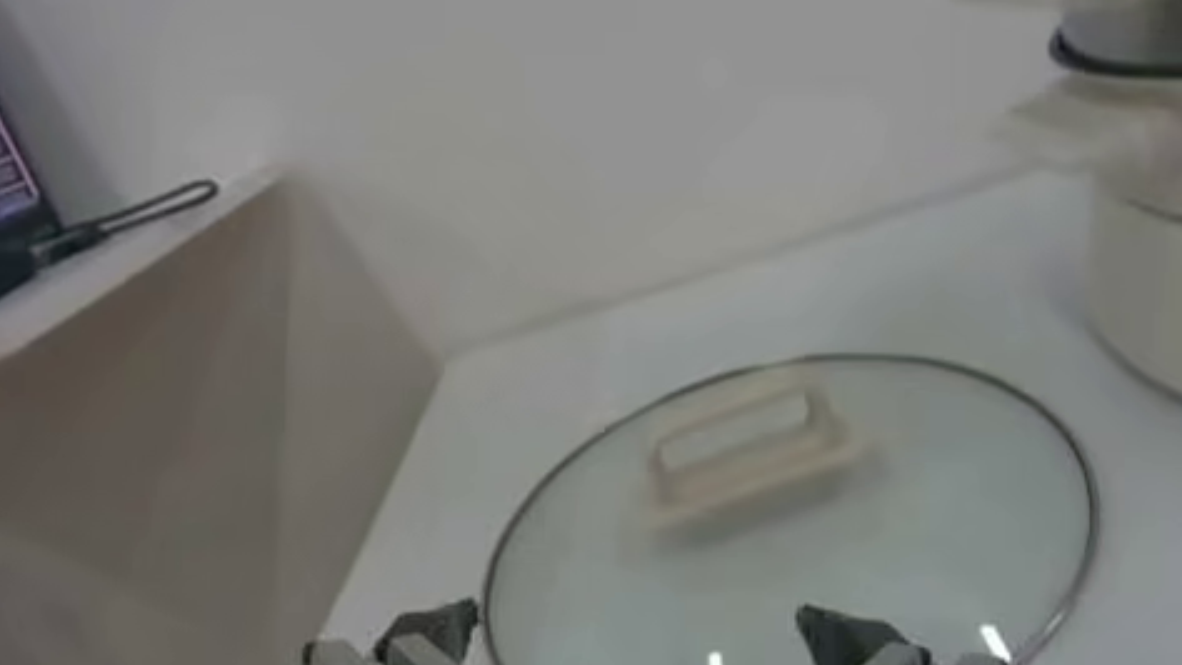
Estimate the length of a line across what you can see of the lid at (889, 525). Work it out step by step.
Real size: about 27.8 cm
Opposite edges: (511, 525), (1095, 525)
Apparent size = 1095 - 511 = 584 px
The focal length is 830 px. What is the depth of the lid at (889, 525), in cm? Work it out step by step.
Distance from the camera = focal length * real size / apparent size = 830 * 27.8 / 584 = 39.5 cm
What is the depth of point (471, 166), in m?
0.65
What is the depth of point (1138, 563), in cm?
30.0
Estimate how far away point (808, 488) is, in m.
0.40
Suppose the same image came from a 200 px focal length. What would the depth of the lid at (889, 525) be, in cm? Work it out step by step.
Distance from the camera = focal length * real size / apparent size = 200 * 27.8 / 584 = 9.5 cm
